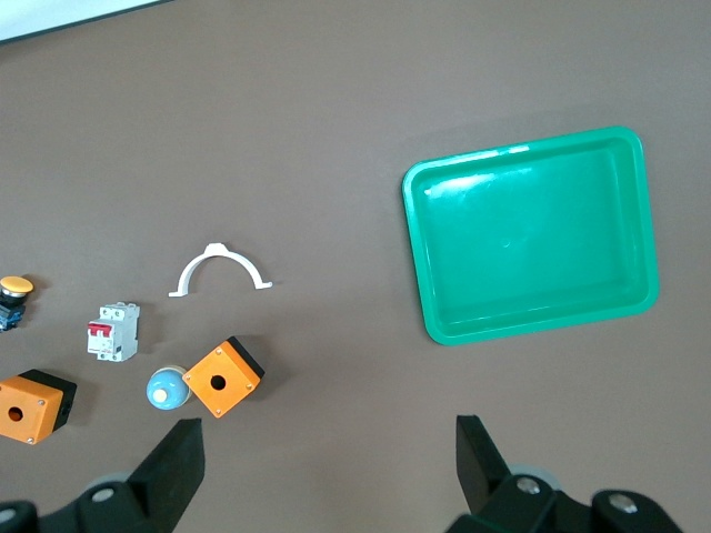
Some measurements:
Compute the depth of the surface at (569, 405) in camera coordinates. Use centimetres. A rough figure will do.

64 centimetres

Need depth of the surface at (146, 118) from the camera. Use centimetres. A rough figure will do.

62 centimetres

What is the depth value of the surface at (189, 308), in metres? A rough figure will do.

0.65 metres

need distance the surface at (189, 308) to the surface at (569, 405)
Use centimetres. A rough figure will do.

59 centimetres

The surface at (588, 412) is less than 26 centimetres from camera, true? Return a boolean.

False

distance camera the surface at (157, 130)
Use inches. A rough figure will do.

25 inches

